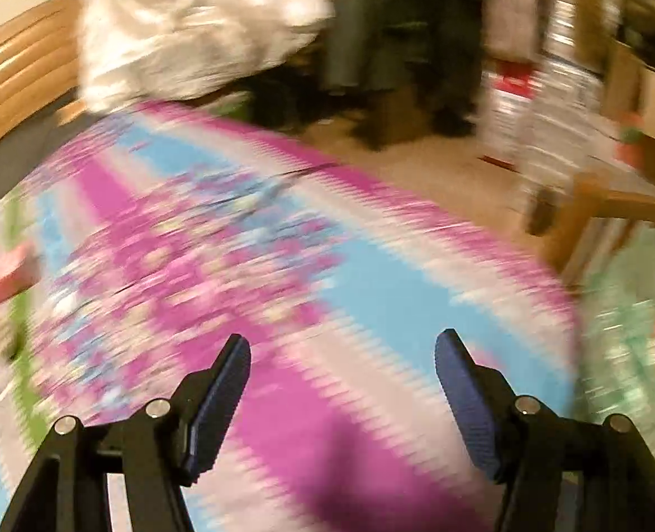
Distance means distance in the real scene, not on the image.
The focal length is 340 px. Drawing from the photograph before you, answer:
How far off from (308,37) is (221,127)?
0.840 metres

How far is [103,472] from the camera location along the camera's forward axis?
0.061 m

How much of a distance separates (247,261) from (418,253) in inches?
5.67

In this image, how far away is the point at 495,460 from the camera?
0.060m

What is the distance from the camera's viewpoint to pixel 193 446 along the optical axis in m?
0.066

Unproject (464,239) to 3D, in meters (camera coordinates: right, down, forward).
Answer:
(0.120, -0.023, 0.282)

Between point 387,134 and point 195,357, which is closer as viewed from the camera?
point 195,357

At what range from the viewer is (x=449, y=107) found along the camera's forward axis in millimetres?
1315

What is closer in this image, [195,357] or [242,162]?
[195,357]

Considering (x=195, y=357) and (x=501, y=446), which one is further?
(x=195, y=357)

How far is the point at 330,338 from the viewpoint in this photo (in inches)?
9.15

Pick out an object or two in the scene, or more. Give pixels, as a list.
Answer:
- red box (6, 278)

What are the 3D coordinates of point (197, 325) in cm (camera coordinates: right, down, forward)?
(-10.2, 4.7, 25.3)

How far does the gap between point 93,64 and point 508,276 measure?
1342mm

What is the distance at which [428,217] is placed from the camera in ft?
1.003

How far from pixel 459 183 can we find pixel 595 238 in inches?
33.88

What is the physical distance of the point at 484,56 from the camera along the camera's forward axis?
3.116 ft

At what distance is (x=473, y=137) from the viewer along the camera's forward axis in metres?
1.362
